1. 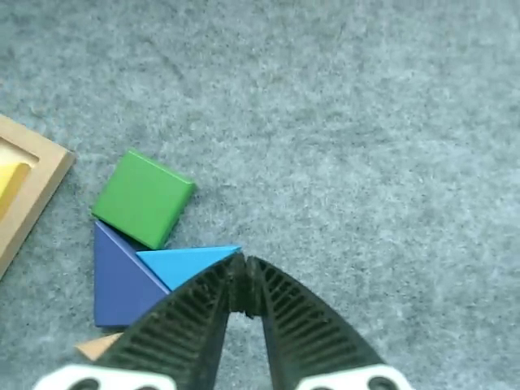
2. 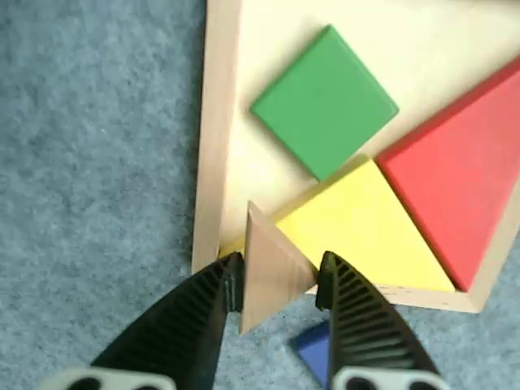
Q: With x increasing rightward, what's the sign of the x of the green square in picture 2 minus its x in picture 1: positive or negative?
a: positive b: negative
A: a
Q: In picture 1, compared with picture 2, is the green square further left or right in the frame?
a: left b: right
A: a
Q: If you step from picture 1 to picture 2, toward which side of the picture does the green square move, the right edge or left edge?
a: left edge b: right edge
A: b
